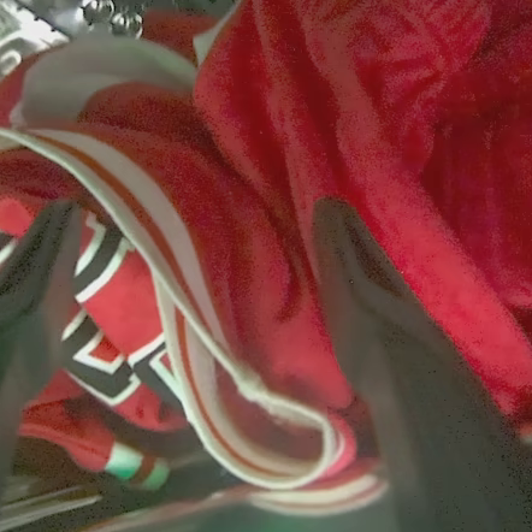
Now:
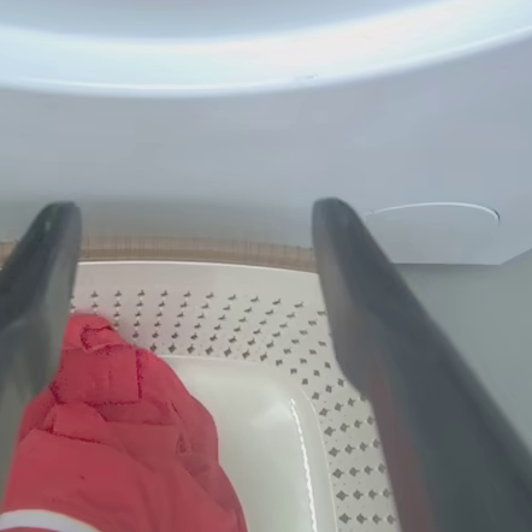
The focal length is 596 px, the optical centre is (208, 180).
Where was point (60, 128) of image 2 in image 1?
out of view
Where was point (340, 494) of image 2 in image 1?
out of view
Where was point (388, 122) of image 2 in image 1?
out of view
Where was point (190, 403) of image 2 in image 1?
out of view
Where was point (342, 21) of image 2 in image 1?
out of view
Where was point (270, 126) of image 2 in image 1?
out of view
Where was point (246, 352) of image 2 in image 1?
out of view
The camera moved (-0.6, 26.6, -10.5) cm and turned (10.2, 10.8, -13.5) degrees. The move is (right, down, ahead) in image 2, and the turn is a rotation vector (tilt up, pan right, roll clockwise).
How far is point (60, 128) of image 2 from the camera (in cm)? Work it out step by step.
In image 1: out of view, so can't triangulate
Depth ≈ 25.2 cm
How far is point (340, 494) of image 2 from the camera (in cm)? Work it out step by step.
In image 1: out of view, so can't triangulate
Depth ≈ 36.2 cm
